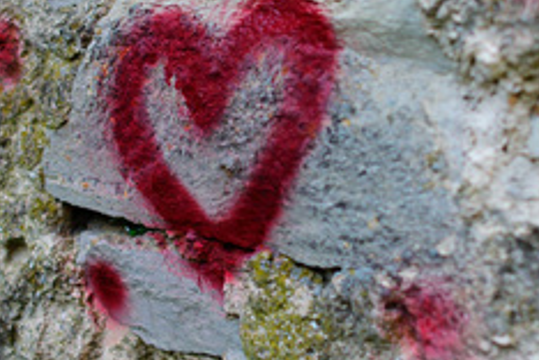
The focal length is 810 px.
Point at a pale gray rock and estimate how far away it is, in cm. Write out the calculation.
Position in the image: (344, 158)
Opposite edges: (54, 135), (441, 153)
Size in the image = √((441 - 54)² + (153 - 135)²) = 387 px
Real size ≈ 23.0 cm
Depth = focal length × real size / size in the image = 810 × 23.0 / 387 = 48.1 cm
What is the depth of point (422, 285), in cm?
46.1
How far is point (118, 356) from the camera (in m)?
0.612
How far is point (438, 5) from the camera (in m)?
0.451
